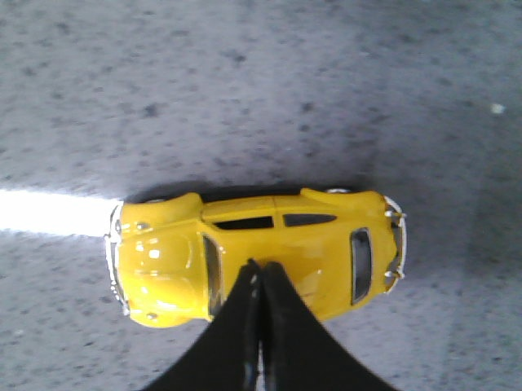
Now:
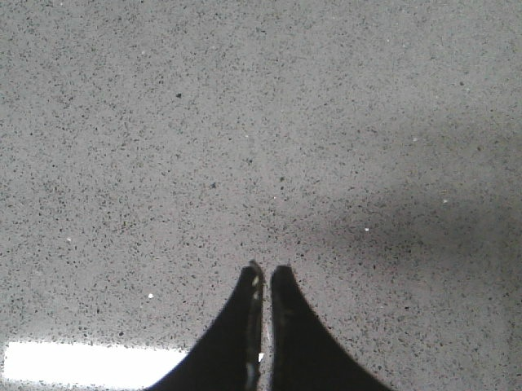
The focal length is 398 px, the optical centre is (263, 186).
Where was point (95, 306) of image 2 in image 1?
out of view
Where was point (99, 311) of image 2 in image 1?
out of view
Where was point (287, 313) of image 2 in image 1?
on the gripper
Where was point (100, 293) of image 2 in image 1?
out of view
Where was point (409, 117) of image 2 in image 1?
out of view
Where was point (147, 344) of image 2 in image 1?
out of view
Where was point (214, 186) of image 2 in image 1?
[149, 112]
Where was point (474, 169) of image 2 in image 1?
out of view
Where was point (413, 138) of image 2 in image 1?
out of view
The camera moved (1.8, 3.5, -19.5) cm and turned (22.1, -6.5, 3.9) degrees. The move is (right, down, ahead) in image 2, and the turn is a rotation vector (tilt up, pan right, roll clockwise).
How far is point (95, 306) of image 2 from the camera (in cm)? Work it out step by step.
Same point in image 1: out of view, so can't triangulate
Depth by eye: about 33.2 cm
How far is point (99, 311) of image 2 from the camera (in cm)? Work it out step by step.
Same point in image 1: out of view, so can't triangulate
Depth by eye: about 33.1 cm
